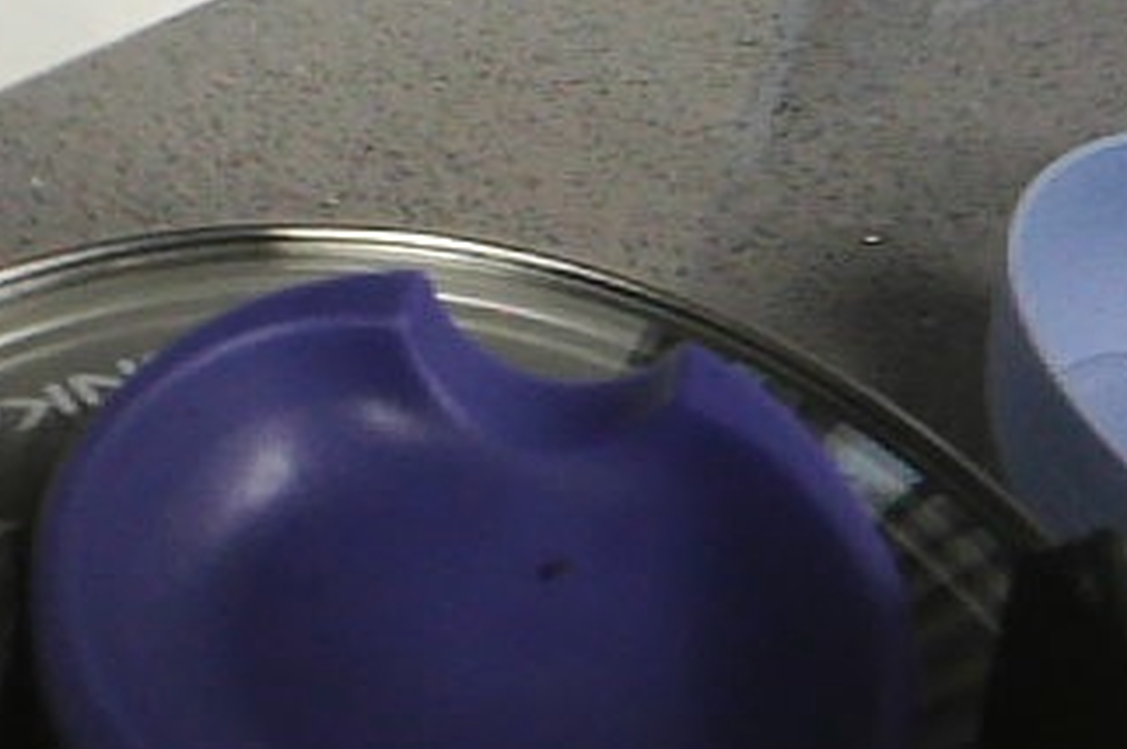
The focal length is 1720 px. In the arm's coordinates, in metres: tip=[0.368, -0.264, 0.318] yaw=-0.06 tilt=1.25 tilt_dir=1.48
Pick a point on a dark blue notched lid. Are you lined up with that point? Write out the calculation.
Dark blue notched lid: at (484, 684)
Spot straight below the gripper: (514, 731)
Offset right in the image ≈ -0.002 m
Offset up in the image ≈ 0.004 m
Image right, in the arm's axes = (cos(yaw), sin(yaw)) = (cos(-0.06), sin(-0.06)) = (0.998, -0.060)
Image up, in the arm's axes = (-sin(yaw), cos(yaw)) = (0.060, 0.998)
Move = offset right * image right + offset up * image up = -0.002 * (0.998, -0.060) + 0.004 * (0.060, 0.998) = (-0.002, 0.004) m
Goal = tip + move = (0.368, -0.264) + (-0.002, 0.004) = (0.366, -0.260) m
Length of the move = sqrt((-0.002)^2 + 0.004^2) = 0.004 m
Lined up (within 0.02 m)? 0.004 < 0.02, so yes
